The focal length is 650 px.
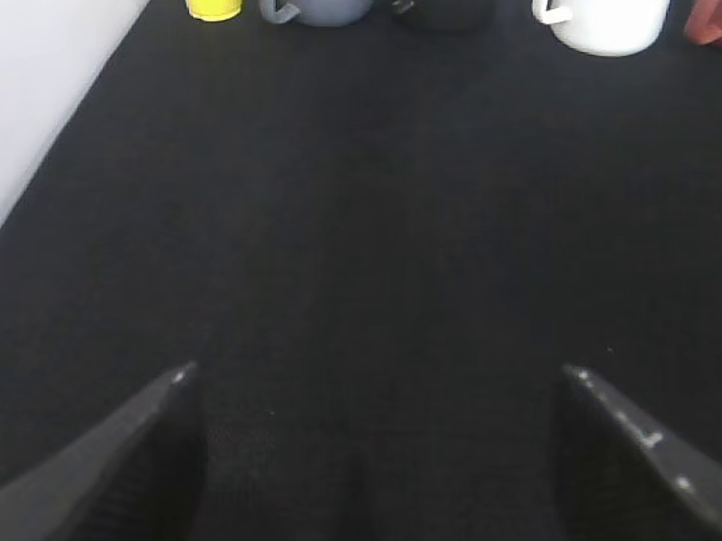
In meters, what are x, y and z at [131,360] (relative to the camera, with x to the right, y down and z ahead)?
(-0.118, 0.046, 0.340)

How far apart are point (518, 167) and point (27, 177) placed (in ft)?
1.10

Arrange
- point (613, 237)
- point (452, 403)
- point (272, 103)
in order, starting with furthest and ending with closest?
point (272, 103) > point (613, 237) > point (452, 403)

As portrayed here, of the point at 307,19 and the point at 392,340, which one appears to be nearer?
the point at 392,340

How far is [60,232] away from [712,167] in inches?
16.31

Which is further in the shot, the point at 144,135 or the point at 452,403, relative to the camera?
the point at 144,135

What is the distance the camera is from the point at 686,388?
1.063ft

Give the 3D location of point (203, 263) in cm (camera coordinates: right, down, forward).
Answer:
(-9.2, -0.4, 38.2)

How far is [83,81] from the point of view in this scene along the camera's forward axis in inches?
20.18

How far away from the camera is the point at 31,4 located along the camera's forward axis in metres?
0.45

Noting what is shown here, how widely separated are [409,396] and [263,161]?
0.653 feet

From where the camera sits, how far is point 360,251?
0.39 m

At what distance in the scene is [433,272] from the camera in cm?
37.4

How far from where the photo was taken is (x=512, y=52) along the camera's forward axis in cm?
52.2

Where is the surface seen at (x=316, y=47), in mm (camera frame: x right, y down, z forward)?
(-37, -184, 532)

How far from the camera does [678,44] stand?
1.723 feet

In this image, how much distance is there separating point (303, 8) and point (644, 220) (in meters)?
0.33

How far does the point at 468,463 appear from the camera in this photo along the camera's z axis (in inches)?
11.87

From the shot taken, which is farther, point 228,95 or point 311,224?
point 228,95

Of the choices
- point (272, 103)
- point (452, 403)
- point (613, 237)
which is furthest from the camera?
point (272, 103)

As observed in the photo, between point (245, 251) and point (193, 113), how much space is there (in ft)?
0.48

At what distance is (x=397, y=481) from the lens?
0.971 ft

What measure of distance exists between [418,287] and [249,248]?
0.339 feet
